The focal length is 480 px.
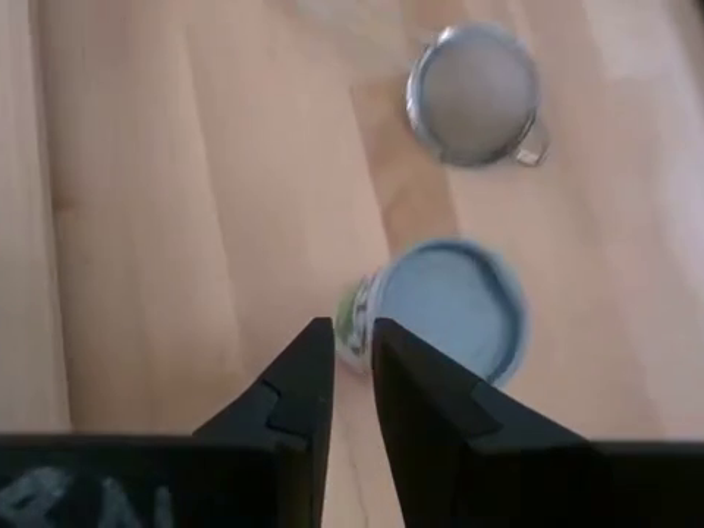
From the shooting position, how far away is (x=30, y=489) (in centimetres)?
3.2

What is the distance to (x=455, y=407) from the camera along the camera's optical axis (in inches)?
2.66

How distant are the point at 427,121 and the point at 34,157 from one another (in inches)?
8.38

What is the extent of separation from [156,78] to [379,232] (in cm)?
16.1

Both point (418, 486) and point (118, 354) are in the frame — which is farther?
point (118, 354)

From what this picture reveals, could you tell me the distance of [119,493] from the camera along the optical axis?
1.28 inches

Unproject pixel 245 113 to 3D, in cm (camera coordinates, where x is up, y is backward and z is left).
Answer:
(9.0, -28.1, 6.4)

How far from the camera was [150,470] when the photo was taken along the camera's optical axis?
3.2 centimetres

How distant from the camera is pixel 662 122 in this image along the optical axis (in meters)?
0.368

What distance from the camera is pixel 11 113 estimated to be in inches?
7.97

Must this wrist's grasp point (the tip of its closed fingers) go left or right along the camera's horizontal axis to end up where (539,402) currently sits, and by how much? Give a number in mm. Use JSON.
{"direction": "right", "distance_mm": 109}

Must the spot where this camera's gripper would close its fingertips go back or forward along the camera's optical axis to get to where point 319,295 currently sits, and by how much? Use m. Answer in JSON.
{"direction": "forward", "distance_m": 0.159}

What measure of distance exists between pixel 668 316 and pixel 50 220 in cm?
37.0

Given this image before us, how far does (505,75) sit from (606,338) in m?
0.175

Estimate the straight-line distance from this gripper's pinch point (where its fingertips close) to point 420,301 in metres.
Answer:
0.089

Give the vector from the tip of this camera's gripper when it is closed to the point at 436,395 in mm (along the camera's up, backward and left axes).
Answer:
(-1, 39, -12)

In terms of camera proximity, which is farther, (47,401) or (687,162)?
(687,162)

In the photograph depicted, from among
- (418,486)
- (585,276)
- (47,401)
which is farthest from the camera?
(585,276)

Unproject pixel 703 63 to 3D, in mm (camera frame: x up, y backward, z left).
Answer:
(155, -391, -270)

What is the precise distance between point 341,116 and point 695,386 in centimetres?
28.5

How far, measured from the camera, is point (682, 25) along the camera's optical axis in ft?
1.299

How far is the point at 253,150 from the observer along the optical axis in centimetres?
27.7

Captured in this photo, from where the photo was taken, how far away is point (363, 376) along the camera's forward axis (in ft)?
0.869

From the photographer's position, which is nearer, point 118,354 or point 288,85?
point 118,354

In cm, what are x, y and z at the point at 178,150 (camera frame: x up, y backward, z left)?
(6.5, -26.5, 10.0)

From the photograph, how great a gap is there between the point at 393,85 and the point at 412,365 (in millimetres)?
268

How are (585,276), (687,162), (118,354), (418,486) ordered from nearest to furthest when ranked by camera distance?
(418,486) → (118,354) → (585,276) → (687,162)
